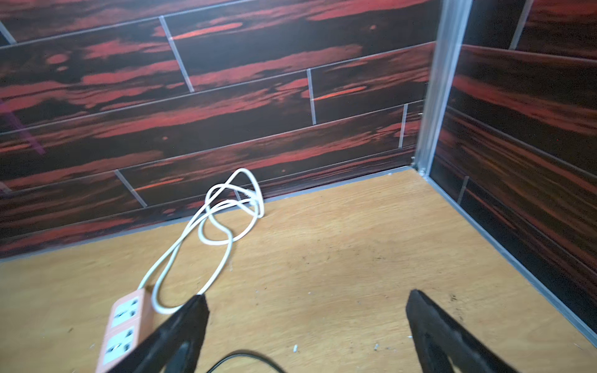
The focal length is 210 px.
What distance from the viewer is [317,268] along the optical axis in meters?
0.378

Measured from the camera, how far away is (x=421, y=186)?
0.499 meters

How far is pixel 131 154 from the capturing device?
17.49 inches

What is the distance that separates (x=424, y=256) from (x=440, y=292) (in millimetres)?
60

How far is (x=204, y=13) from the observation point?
13.54 inches

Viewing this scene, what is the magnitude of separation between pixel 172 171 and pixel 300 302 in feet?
1.278

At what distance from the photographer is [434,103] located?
1.588 ft

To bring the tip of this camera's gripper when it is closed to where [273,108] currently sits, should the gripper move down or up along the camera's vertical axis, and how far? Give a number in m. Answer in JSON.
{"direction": "up", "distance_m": 0.204}

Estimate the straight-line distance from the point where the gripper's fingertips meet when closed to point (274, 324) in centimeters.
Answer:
27.2

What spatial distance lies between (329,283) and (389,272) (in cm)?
10.2

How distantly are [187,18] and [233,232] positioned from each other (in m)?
0.381

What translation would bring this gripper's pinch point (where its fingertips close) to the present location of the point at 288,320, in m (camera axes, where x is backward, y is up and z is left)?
(-0.224, -0.143, 0.022)

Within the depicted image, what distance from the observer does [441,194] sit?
0.471 meters

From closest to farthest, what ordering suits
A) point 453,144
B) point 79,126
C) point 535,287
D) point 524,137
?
1. point 535,287
2. point 524,137
3. point 79,126
4. point 453,144

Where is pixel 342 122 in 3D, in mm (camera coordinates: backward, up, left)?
(-492, 136, -95)

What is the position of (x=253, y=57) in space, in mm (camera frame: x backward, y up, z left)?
(-391, 223, 92)

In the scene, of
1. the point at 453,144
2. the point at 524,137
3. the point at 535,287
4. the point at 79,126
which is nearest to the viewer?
the point at 535,287

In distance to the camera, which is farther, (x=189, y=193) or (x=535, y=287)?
(x=189, y=193)

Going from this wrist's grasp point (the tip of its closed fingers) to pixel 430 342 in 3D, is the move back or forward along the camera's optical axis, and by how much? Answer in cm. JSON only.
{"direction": "back", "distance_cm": 2.3}

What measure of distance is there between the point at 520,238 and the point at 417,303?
430 millimetres

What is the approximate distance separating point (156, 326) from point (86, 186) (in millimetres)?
345

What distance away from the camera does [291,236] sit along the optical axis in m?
0.442

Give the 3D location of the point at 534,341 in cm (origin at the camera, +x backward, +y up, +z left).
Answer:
(-25.7, -18.1, -28.7)

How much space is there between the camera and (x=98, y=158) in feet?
1.433

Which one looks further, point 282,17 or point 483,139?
point 483,139

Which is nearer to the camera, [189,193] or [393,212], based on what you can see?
[393,212]

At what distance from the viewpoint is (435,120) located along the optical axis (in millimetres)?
497
